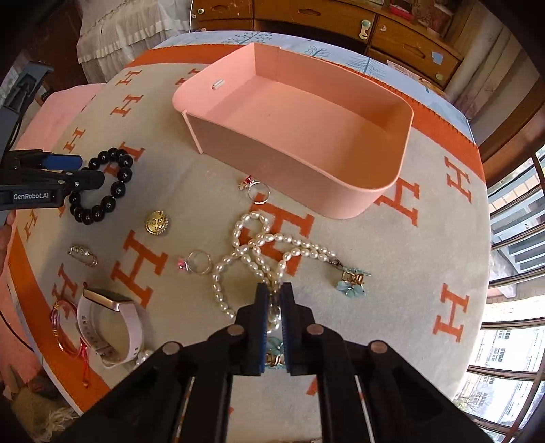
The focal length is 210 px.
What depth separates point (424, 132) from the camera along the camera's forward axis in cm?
17.8

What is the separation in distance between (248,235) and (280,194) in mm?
38

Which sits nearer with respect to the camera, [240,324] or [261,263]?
[240,324]

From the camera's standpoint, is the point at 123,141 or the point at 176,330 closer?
the point at 176,330

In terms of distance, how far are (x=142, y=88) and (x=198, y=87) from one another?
163 millimetres

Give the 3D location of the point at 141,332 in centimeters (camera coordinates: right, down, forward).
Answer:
(-9.6, 7.1, 11.7)

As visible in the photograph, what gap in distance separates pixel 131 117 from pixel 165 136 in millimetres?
85

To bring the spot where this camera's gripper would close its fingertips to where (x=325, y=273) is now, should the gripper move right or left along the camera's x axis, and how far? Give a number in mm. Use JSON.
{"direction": "right", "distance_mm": 34}

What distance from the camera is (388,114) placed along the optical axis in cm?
15.3

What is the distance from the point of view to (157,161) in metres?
0.160

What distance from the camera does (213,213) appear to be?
5.74 inches

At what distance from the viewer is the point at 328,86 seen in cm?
16.4

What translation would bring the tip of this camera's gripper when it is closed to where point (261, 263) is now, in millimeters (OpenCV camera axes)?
(-9, -18, 6)

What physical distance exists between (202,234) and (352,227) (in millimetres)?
107

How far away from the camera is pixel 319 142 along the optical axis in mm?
163

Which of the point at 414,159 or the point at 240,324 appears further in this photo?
the point at 414,159

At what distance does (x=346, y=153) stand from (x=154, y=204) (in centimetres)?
16.5

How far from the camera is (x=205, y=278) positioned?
0.434 feet

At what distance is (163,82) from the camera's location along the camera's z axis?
0.202 m

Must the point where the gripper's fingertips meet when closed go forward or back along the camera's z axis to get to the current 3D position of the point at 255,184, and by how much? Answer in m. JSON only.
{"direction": "forward", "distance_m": 0.022}

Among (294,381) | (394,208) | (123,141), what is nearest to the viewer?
(294,381)

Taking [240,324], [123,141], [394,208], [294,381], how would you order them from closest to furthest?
[240,324], [294,381], [394,208], [123,141]

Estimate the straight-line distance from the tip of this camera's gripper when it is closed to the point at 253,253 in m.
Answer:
0.029

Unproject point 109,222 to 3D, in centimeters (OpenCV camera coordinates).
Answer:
(-14.6, -1.2, 14.4)

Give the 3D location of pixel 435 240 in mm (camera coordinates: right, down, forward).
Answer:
(141, 4, 141)

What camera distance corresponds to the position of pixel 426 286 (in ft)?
0.428

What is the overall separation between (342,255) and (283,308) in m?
0.064
